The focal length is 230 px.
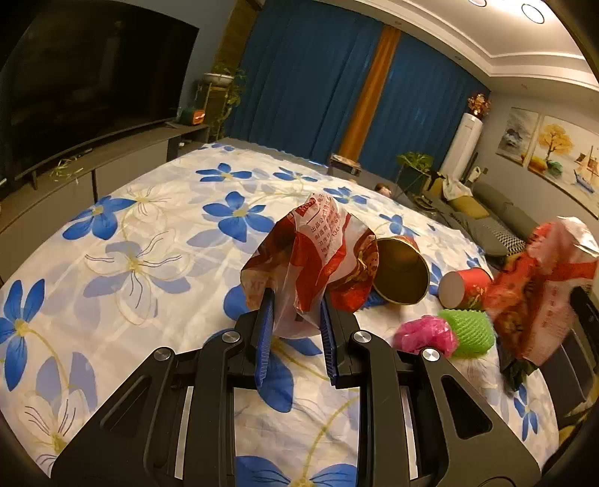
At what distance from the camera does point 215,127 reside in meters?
2.00

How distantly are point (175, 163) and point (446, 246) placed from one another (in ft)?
1.97

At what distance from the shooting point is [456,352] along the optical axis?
18.5 cm

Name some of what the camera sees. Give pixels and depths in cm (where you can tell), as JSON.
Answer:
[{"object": "flowered sheet", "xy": [150, 232], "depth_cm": 21.0}, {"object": "crumpled red-and-white plastic bag", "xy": [311, 259], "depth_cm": 10.4}, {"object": "green foam net", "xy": [468, 332]}, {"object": "pink bag", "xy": [425, 335], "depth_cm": 15.1}]

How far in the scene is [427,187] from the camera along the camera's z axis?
2394 millimetres

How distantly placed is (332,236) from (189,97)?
237.8 centimetres

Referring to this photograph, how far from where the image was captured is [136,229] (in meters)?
0.21

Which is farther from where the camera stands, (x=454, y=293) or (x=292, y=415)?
(x=454, y=293)

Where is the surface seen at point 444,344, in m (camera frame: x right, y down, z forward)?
(0.118, 0.084, 0.140)

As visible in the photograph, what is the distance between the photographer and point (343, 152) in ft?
9.74

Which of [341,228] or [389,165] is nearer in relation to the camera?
[341,228]

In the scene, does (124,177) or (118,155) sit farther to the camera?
(124,177)

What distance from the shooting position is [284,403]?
12.4cm

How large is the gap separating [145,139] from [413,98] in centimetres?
320.0

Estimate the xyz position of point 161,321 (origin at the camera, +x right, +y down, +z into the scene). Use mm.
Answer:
(-102, 63, 142)

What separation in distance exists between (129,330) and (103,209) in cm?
17.8

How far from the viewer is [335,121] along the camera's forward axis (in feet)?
9.22

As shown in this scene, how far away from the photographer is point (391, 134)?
2.78 m
